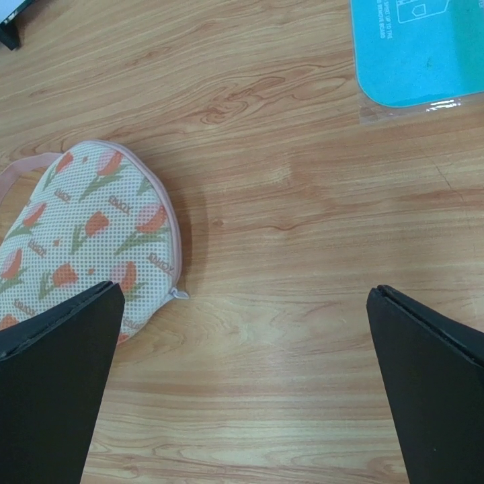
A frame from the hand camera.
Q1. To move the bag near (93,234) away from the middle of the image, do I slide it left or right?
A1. left

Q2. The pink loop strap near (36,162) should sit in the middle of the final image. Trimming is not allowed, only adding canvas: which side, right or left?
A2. left

